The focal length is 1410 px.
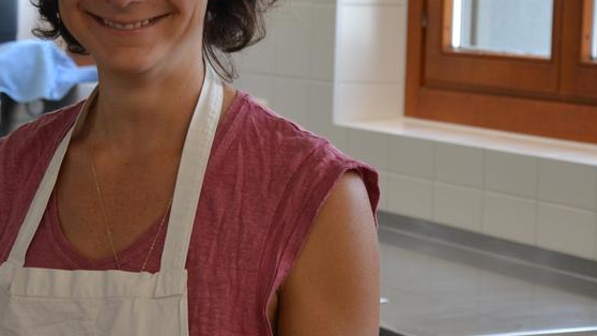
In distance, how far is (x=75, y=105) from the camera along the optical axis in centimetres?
149

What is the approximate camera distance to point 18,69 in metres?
3.89

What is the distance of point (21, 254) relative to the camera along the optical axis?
4.42 ft

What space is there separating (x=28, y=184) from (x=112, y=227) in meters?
0.12

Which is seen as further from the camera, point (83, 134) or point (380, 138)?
point (380, 138)

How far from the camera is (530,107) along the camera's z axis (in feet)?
9.76

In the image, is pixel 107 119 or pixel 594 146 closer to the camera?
pixel 107 119

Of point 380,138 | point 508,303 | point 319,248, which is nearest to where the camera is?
point 319,248

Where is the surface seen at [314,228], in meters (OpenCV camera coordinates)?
(0.01, 0.05, 1.24)

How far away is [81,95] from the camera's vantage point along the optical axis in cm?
394

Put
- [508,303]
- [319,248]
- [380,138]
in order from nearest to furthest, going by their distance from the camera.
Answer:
1. [319,248]
2. [508,303]
3. [380,138]

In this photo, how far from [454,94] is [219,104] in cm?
189

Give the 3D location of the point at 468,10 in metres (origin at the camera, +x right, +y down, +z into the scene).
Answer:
(0.38, -0.35, 3.17)

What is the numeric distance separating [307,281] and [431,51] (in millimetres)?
2062

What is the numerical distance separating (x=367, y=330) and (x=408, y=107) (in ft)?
6.89

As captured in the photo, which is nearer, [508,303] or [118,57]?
[118,57]

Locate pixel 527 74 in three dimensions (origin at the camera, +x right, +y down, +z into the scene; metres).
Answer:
(0.48, -0.20, 2.98)

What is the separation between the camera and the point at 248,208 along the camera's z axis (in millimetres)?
1276

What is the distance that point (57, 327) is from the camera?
1.30 metres

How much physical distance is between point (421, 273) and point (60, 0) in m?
1.46

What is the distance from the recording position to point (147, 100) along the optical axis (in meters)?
1.34

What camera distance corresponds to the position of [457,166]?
286 centimetres

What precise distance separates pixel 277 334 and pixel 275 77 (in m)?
2.16
